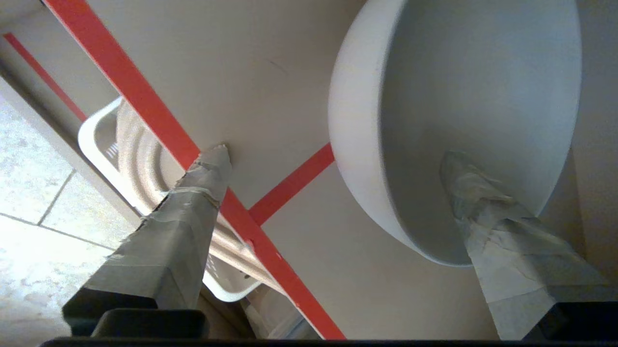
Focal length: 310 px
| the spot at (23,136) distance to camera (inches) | 18.7 |
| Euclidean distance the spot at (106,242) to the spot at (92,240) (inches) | 0.8 |
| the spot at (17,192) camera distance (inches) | 19.1 |
